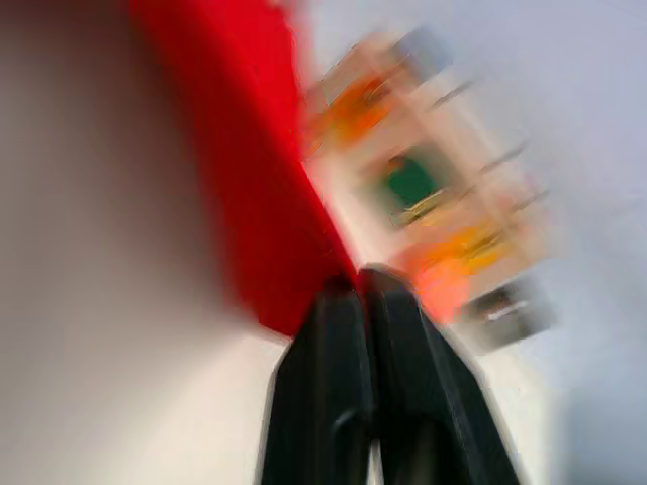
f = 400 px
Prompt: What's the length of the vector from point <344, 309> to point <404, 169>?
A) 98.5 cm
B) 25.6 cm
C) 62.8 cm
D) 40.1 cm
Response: D) 40.1 cm

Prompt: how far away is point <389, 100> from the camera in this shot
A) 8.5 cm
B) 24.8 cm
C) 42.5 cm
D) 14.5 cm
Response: C) 42.5 cm

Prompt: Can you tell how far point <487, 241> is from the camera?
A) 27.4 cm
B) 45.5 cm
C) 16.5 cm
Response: B) 45.5 cm

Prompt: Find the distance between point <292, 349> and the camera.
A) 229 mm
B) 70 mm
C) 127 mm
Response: B) 70 mm

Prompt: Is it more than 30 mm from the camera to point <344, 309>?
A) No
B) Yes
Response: B) Yes

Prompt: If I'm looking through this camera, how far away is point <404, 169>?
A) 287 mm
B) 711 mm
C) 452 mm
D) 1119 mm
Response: C) 452 mm

